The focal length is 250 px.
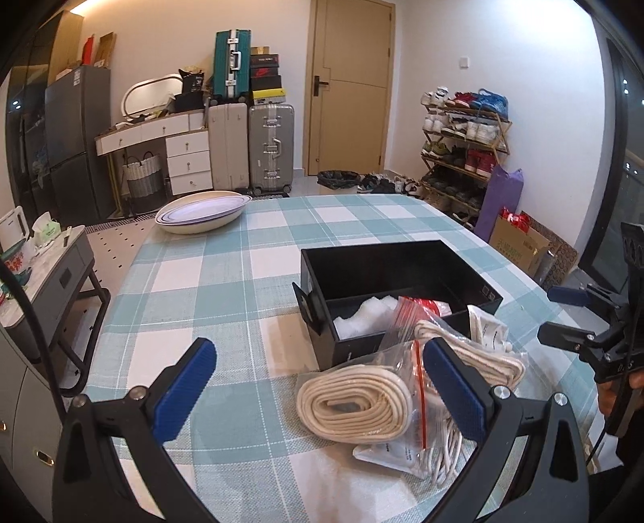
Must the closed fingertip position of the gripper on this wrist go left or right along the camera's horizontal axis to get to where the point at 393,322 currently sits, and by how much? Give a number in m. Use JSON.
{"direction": "right", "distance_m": 0.050}

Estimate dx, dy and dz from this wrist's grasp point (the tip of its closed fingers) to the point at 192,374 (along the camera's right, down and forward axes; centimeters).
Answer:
(-4.9, 0.7, -5.0)

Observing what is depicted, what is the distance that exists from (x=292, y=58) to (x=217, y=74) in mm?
803

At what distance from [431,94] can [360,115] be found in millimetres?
971

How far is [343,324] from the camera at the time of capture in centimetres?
21.1

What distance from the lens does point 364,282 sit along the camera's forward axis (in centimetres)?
28.6

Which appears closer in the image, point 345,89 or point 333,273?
point 333,273

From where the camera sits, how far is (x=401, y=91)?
200.3 centimetres

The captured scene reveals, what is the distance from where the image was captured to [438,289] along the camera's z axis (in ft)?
0.933

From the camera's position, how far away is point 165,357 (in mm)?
202

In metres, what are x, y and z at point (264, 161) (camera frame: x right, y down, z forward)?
(-0.431, -0.816, 1.749)

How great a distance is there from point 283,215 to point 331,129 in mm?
2144

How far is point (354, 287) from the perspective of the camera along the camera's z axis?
0.942ft

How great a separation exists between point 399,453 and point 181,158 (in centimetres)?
202.8

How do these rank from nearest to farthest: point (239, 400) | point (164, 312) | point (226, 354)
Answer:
point (239, 400) < point (226, 354) < point (164, 312)

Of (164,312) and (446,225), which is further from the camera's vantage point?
(446,225)

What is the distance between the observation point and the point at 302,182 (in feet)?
7.245

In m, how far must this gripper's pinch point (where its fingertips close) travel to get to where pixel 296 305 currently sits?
0.156

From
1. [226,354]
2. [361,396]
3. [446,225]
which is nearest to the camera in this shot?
[361,396]

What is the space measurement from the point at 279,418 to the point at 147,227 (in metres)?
1.800

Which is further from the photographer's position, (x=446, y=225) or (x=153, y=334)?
(x=446, y=225)

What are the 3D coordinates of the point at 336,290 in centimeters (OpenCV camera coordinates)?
(1.8, 2.6, 28.1)

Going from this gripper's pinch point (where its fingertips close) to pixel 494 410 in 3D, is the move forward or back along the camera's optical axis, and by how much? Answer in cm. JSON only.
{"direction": "back", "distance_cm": 7.6}

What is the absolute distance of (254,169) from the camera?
1777 millimetres

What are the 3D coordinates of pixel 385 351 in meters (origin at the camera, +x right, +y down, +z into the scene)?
(0.042, 0.054, 0.150)

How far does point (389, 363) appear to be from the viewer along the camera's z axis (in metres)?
0.146

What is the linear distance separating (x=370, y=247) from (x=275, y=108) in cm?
175.3
